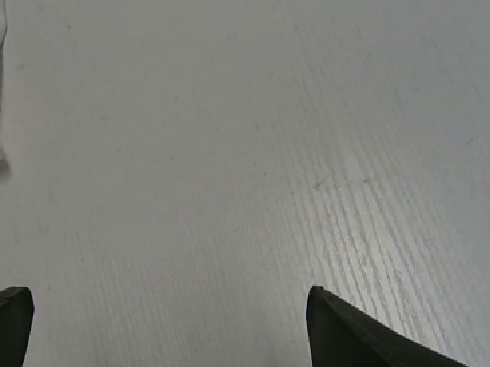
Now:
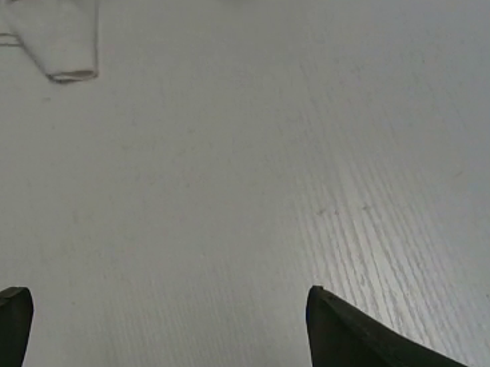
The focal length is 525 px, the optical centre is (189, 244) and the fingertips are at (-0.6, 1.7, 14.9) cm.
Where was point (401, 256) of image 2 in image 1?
[406, 233]
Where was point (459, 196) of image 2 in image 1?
[470, 167]
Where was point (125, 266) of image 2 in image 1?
[105, 246]
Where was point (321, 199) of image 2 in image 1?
[318, 171]
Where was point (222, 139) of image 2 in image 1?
[210, 107]
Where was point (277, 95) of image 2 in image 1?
[269, 58]
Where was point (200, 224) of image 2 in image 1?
[187, 200]
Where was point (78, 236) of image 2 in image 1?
[54, 215]
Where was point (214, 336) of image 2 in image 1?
[202, 322]
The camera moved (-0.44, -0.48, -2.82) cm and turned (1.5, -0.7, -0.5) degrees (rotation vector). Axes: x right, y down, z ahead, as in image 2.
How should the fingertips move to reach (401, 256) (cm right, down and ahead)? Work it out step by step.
In image 1: (406, 233)
Lens distortion: small
With the camera's turn undone = (406, 233) rotated by (-1.5, 0.7, 0.5) degrees = (414, 249)
Disparity in x = 414 - 401 = 13 px
Pixels from centre = 414 - 189 = 225 px
Depth = (focal length * move right - pixels from centre * move ahead) / disparity = (525 * (-0.44) - 225 * (-2.82)) / 13 = (-231 - (-634.5)) / 13 = 403.5 / 13 = 31.0 cm
Right of the camera = (x - centre x) * depth / focal length = (401 - 189) * 31.0 / 525 = 12.5 cm
Down from the camera = (y - centre y) * depth / focal length = (256 - 244) * 31.0 / 525 = 0.7 cm
From the fingertips = (right, down, depth) - fingertips = (12.5, 0.7, 31.0) - (-0.6, 1.7, 14.9) = (13.1, -1.0, 16.1) cm
Is that point where the fingertips would close? no
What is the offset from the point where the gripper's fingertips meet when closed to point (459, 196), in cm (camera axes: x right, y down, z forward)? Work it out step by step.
In image 1: (470, 167)
Lens distortion: small
With the camera's turn undone = (470, 167) rotated by (-1.5, 0.7, 0.5) degrees = (478, 183)
Disparity in x = 478 - 459 = 19 px
Pixels from centre = 478 - 189 = 289 px
Depth = (focal length * move right - pixels from centre * move ahead) / disparity = (525 * (-0.44) - 289 * (-2.82)) / 19 = (-231 - (-814.98)) / 19 = 583.98 / 19 = 30.7 cm
Right of the camera ≈ 16.0 cm
Down from the camera ≈ -2.8 cm
From the fingertips = (right, down, depth) - fingertips = (16.0, -2.8, 30.7) - (-0.6, 1.7, 14.9) = (16.6, -4.5, 15.8) cm
Is that point where the fingertips would close? no
